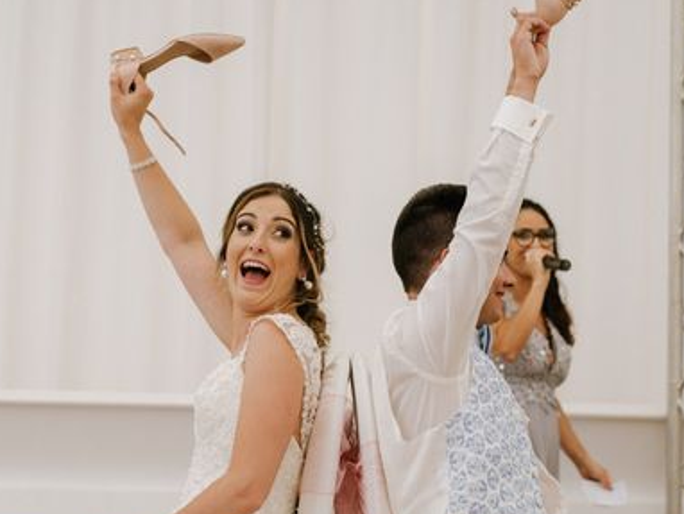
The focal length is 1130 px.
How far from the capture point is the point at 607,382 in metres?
5.29

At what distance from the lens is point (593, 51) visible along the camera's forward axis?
5395mm

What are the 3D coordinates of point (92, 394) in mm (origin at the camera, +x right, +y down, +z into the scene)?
(-820, 453, 3687)

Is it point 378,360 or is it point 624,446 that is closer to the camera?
point 378,360

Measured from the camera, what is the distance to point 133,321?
537 cm

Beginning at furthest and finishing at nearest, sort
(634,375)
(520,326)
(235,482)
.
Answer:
(634,375)
(520,326)
(235,482)

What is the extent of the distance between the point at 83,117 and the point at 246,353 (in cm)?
363

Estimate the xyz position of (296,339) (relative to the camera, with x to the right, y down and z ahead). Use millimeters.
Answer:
(-85, 153, 2088)

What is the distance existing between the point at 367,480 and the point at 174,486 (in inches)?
69.5

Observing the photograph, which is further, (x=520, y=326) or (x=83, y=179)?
(x=83, y=179)

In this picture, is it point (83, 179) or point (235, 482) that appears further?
point (83, 179)

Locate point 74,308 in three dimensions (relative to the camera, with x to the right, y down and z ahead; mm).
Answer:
(-1281, 249, 5392)

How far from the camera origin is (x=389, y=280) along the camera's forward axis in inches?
204

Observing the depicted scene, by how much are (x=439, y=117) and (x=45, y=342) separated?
7.09 feet

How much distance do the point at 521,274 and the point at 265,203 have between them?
1.39 meters

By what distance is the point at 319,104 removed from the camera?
17.5 feet

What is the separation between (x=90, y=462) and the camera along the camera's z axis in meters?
3.68

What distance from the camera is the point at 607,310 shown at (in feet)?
17.4

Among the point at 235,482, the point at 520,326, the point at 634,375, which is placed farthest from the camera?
the point at 634,375

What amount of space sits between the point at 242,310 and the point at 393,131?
3.13 metres

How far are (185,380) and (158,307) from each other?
1.23 feet

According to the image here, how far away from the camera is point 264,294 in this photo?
2251 mm

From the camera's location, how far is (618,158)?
535 centimetres
